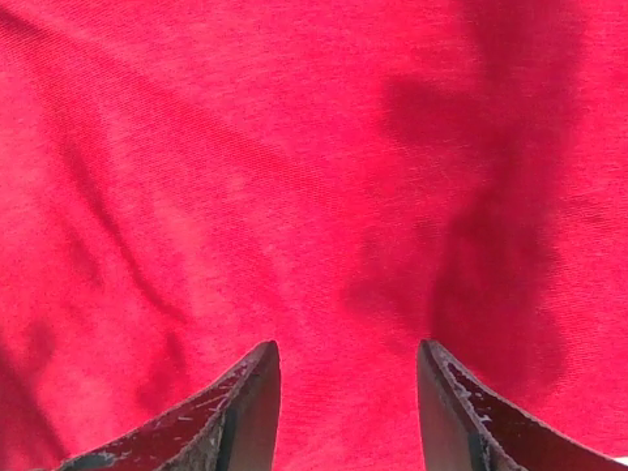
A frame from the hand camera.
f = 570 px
Does the cloth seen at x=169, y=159 lie closer than 4cm to the tips of the claw? (yes/no) no
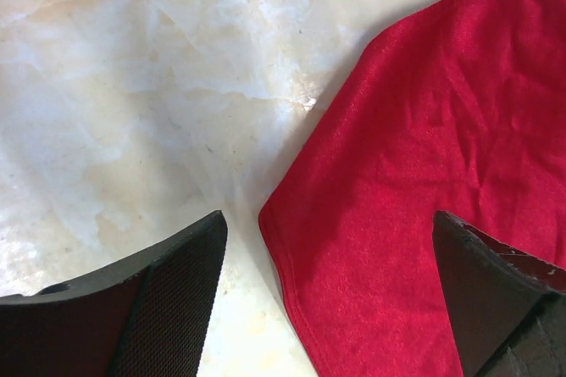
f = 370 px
Does the cloth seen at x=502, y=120 lie closer than 22cm to the tips of the claw? (yes/no) yes
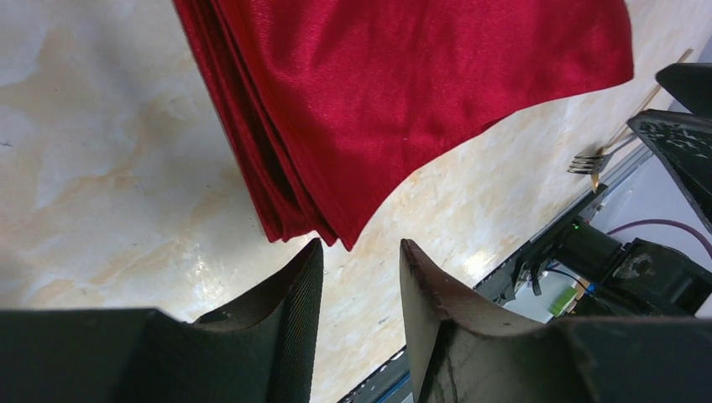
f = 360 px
Does the cloth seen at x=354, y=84 lie closer than 10cm to the tips of the claw? (yes/no) yes
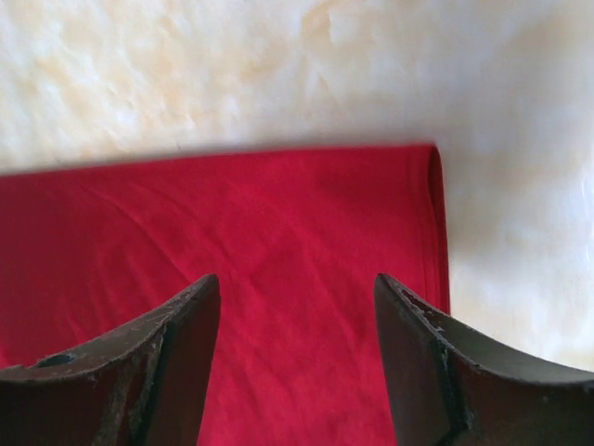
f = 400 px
Does the cloth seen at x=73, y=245 lie closer than 13cm to the tips of the claw? (yes/no) no
